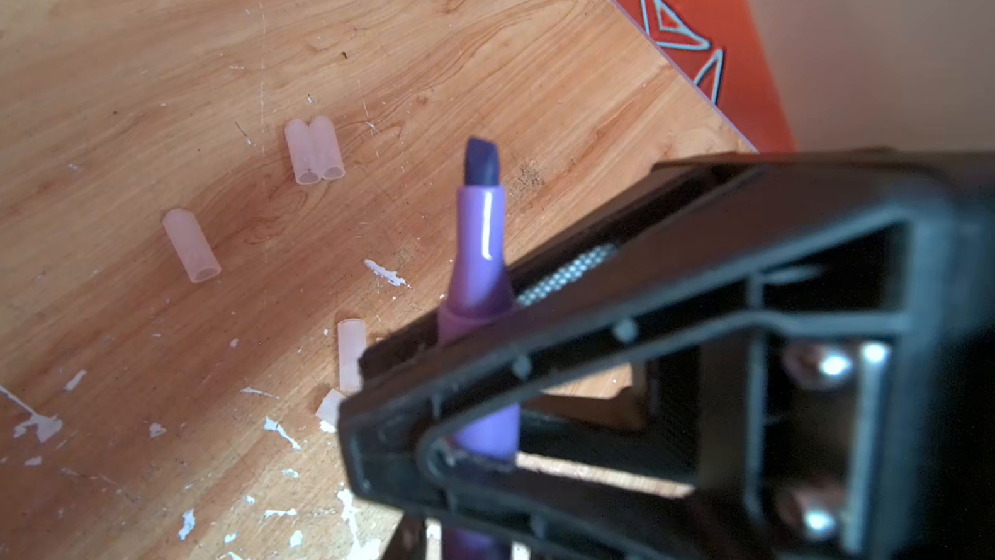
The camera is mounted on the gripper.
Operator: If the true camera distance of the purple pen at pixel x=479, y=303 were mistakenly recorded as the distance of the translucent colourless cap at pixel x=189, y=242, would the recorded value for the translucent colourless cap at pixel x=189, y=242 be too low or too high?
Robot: Too low.
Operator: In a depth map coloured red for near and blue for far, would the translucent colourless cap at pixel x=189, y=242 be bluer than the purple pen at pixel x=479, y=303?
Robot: Yes.
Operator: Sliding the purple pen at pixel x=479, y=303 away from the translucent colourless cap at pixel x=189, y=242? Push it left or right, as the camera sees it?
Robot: Right.
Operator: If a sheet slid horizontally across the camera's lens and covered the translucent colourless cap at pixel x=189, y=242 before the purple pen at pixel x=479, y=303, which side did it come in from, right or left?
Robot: Left.
